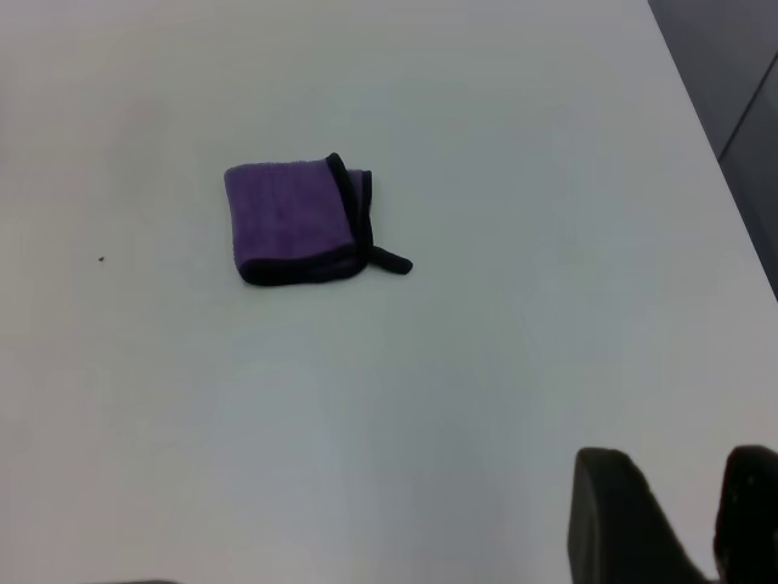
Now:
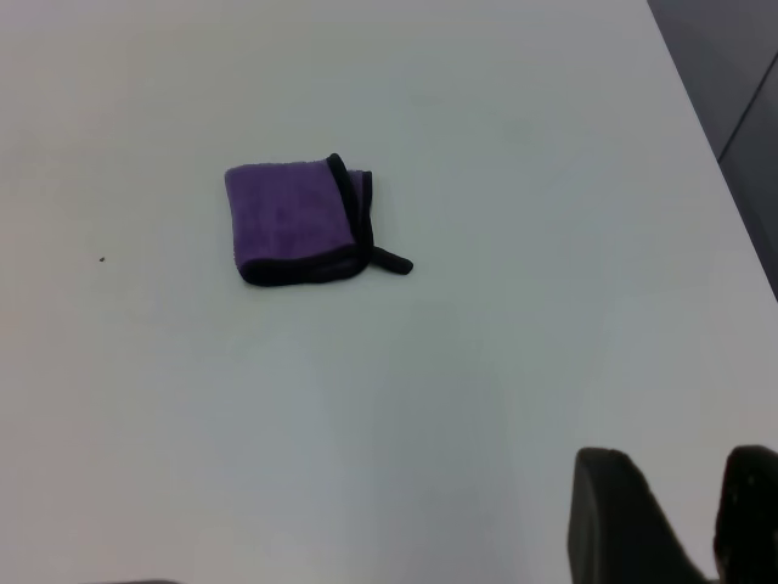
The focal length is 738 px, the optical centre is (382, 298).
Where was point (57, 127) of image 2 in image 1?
[57, 126]
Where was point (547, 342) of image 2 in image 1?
[547, 342]
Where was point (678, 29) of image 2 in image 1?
[679, 29]
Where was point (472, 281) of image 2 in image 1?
[471, 281]
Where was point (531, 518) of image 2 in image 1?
[531, 518]
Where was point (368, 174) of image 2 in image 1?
[368, 173]
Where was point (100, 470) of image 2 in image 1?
[99, 470]
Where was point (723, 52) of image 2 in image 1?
[724, 52]
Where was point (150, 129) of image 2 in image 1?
[149, 129]
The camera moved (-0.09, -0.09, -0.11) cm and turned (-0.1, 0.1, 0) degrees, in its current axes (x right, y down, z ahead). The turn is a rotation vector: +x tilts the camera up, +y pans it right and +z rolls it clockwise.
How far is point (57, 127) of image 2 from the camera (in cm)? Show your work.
Same point in image 1: (57, 126)
Lens distortion: small
Corrected for the turn = (57, 126) rotated by (0.1, -0.1, 0) degrees = (55, 125)
Disparity in x = 55 - 57 = -2 px, too small to triangulate
Estimated depth: about 65.9 cm
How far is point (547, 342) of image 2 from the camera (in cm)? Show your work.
Same point in image 1: (547, 342)
Lens distortion: small
Corrected for the turn = (547, 342) rotated by (0.1, -0.1, 0) degrees = (546, 341)
Disparity in x = 546 - 547 = -1 px, too small to triangulate
Estimated depth: about 55.3 cm
